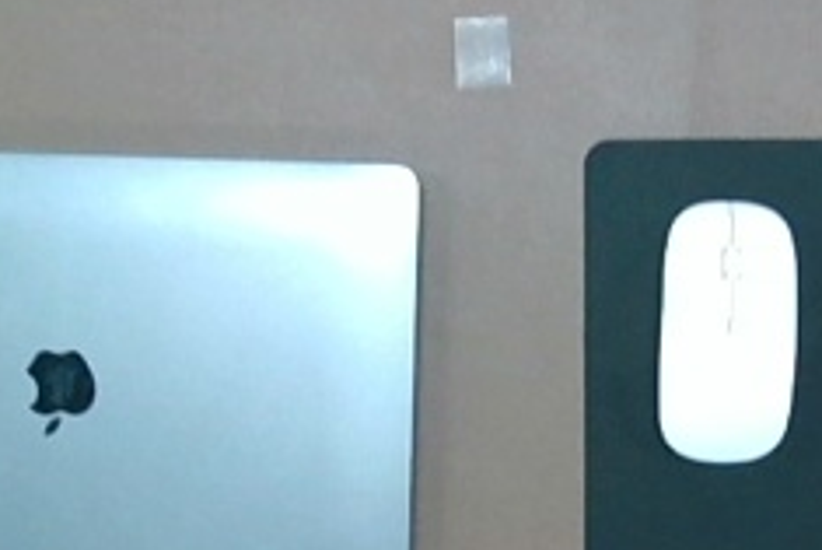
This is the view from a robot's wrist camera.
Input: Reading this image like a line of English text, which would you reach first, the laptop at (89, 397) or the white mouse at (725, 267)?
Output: the laptop
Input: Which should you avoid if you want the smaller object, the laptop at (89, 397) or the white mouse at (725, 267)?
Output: the laptop
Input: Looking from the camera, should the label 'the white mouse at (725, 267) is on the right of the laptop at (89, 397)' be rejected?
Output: no
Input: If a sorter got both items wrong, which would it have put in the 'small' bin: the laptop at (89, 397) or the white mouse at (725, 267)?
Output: the laptop
